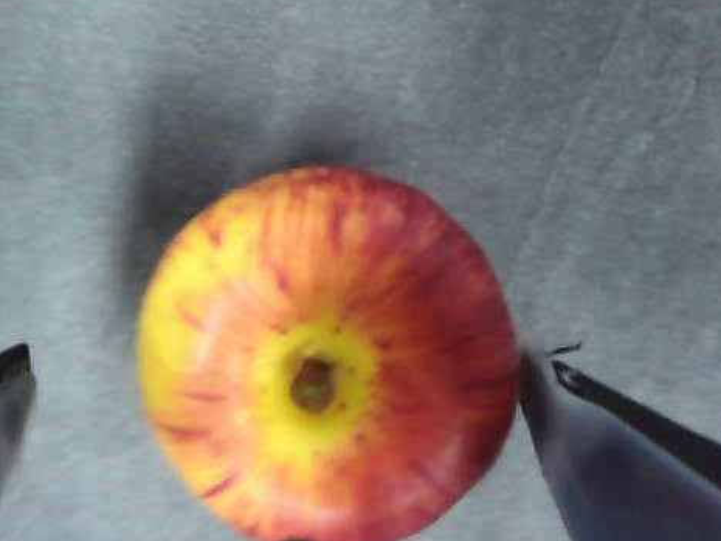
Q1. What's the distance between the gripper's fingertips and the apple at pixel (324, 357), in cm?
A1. 2.0

